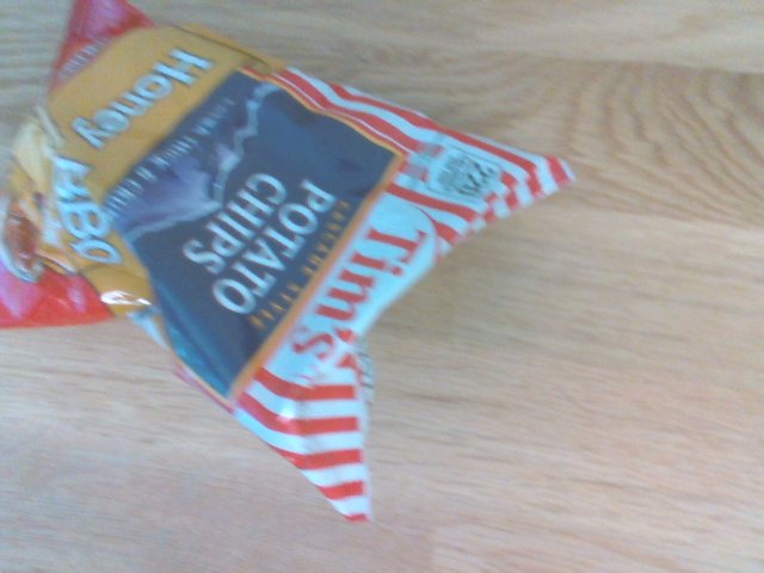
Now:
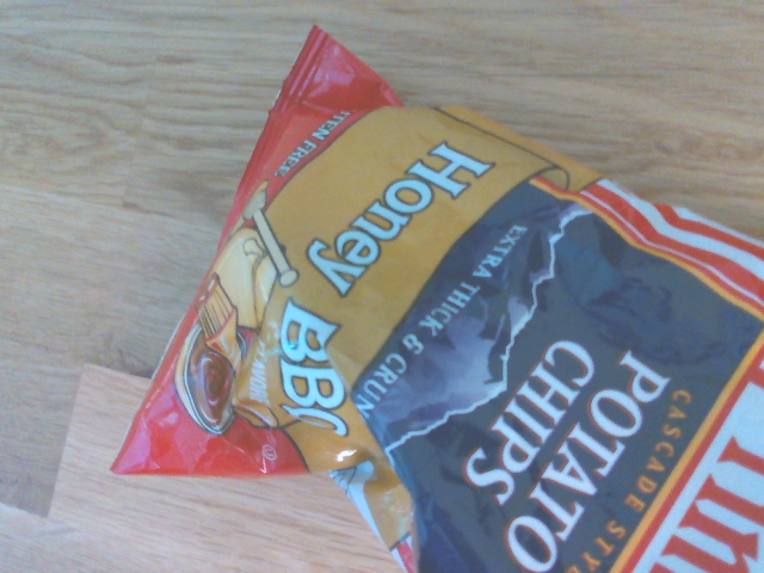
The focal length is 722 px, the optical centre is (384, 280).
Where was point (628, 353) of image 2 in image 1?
[307, 180]
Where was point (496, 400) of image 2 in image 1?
[211, 212]
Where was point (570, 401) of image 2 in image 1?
[263, 210]
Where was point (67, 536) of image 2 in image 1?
out of view
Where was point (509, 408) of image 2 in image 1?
[219, 216]
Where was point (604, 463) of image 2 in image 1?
[287, 249]
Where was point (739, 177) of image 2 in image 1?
[414, 75]
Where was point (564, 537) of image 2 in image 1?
[257, 293]
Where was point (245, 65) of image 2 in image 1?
[44, 15]
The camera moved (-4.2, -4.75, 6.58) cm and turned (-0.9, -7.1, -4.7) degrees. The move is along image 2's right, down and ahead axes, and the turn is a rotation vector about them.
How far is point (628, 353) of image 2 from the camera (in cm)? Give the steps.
In image 1: (307, 180)
Lens distortion: small
Without the rotation = (307, 180) rotated by (0.9, 7.1, 4.7) degrees = (405, 167)
Disparity in x = 405 - 628 = -223 px
Pixels from centre = 405 - 384 = 21 px
Depth = (focal length × move right - pixels from centre × move ahead) / disparity = (722 × (-4.2) - 21 × 6.58) / (-223) = (-3032.4 - 138.18) / (-223) = -3170.58 / (-223) = 14.2 cm
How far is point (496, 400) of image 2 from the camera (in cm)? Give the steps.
In image 1: (211, 212)
Lens distortion: small
Without the rotation = (211, 212) rotated by (0.9, 7.1, 4.7) degrees = (309, 192)
Disparity in y = 192 - 400 = -208 px
Pixels from centre = 192 - 280 = -88 px
Depth = (focal length × move down - pixels from centre × move ahead) / disparity = (722 × (-4.75) - (-88) × 6.58) / (-208) = (-3429.5 - (-579.04)) / (-208) = -2850.46 / (-208) = 13.7 cm
